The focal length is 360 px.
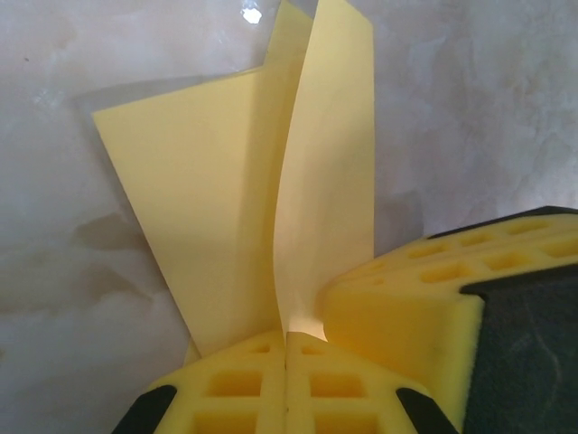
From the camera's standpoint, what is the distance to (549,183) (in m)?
0.173

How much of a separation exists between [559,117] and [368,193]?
0.452 ft

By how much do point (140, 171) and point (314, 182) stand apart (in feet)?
0.143

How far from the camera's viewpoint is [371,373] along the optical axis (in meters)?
0.069

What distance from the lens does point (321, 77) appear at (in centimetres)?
9.5

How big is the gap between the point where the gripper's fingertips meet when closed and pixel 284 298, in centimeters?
1.4

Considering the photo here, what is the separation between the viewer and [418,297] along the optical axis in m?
0.066

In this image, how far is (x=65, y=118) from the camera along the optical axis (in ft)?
0.221

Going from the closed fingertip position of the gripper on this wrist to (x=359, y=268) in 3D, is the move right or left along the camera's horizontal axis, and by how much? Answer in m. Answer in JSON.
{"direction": "right", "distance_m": 0.021}

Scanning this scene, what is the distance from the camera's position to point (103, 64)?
2.76 inches

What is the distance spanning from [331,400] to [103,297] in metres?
0.049

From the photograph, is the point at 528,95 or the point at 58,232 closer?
the point at 58,232

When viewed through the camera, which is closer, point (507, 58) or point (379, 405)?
point (379, 405)

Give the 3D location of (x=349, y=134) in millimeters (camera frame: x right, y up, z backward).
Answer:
(19, 24, -100)

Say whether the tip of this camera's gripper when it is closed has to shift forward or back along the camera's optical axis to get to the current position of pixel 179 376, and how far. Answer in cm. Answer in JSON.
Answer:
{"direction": "back", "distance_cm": 2.6}

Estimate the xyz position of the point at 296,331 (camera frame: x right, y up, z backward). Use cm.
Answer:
(0.4, -3.0, -9.5)

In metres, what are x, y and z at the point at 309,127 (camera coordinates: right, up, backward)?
(0.007, 0.024, -0.093)

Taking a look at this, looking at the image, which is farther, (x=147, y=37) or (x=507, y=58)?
(x=507, y=58)

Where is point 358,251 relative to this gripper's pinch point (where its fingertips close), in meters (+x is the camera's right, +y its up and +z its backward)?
(0.022, 0.025, -0.012)

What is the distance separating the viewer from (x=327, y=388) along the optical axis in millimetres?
73

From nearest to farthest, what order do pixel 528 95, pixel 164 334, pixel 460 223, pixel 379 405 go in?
pixel 379 405
pixel 164 334
pixel 460 223
pixel 528 95

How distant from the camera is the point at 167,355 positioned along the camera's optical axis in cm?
8.0

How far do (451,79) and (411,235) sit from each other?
0.059 meters

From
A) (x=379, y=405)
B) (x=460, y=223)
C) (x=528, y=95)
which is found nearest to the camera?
(x=379, y=405)

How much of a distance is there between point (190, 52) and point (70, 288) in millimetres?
56

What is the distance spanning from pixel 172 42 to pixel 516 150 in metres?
0.149

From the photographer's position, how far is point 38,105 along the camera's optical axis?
65 mm
